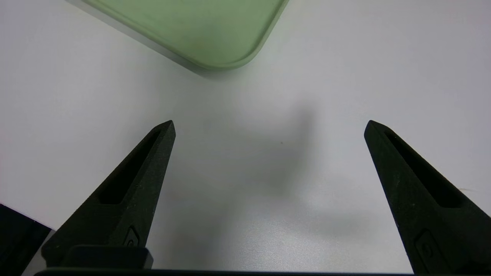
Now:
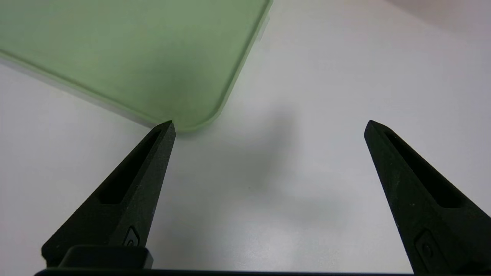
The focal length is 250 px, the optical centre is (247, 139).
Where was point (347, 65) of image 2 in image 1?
[401, 20]
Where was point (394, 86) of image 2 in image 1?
[451, 49]
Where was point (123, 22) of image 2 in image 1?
out of view
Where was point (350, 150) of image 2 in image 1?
[394, 113]
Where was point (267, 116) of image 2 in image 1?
[306, 65]
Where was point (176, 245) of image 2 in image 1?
[197, 190]
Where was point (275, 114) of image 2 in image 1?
[315, 64]
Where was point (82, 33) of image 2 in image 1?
out of view
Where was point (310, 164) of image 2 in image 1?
[349, 123]
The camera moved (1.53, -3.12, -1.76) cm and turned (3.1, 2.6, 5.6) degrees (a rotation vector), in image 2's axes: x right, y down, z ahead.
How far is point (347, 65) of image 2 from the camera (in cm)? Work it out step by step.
Same point in image 1: (401, 20)
Lens distortion: small
Corrected for the turn = (401, 20) rotated by (-3.1, -2.6, -5.6) degrees = (371, 26)
Shift in y = 26 − 65 = -39 px
Pixels from centre = 26 − 139 = -113 px
Depth = (focal length × move down − pixels from centre × move ahead) ÷ shift = (250 × (-3.12) − (-113) × (-1.76)) ÷ (-39) = (-780 − 198.88) ÷ (-39) = -978.88 ÷ (-39) = 25.1 cm
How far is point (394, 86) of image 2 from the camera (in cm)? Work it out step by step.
Same point in image 1: (451, 49)
Lens distortion: small
Corrected for the turn = (451, 49) rotated by (-3.1, -2.6, -5.6) degrees = (421, 49)
Shift in y = 49 − 86 = -37 px
Pixels from centre = 49 − 139 = -90 px
Depth = (focal length × move down − pixels from centre × move ahead) ÷ shift = (250 × (-3.12) − (-90) × (-1.76)) ÷ (-37) = (-780 − 158.4) ÷ (-37) = -938.4 ÷ (-37) = 25.4 cm
